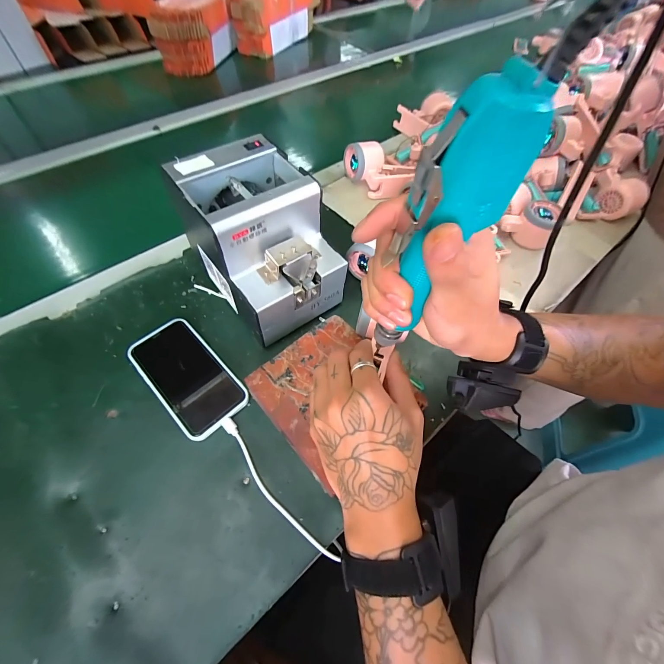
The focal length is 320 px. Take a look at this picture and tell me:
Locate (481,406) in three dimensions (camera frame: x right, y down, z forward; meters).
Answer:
(0.134, 0.066, 0.284)

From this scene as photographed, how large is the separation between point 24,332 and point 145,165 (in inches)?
19.10

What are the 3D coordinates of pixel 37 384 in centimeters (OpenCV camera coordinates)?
(-31.3, 5.6, 33.9)

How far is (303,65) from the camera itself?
985 millimetres

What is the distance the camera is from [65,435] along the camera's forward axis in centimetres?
32.1

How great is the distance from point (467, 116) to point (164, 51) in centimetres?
92.4

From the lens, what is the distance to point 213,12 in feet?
2.47

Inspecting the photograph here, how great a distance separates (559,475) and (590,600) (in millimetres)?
234

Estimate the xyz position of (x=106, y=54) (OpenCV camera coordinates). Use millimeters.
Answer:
(-570, -703, 807)

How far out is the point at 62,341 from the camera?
0.37 metres

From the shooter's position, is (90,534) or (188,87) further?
(188,87)

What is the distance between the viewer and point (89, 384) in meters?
0.35

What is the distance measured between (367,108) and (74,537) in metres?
1.39

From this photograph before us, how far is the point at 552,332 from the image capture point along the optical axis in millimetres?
270

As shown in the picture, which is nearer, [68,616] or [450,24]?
[68,616]

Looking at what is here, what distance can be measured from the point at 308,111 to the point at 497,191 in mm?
1203

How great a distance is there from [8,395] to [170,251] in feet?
0.80

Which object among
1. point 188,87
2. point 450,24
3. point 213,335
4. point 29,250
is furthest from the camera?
point 450,24

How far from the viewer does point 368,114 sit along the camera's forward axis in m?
1.20

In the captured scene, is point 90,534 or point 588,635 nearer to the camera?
point 588,635

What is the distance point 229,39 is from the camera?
815 millimetres

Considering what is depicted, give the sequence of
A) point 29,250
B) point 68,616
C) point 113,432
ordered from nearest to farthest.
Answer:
point 68,616 → point 113,432 → point 29,250

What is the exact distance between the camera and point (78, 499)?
0.30 meters
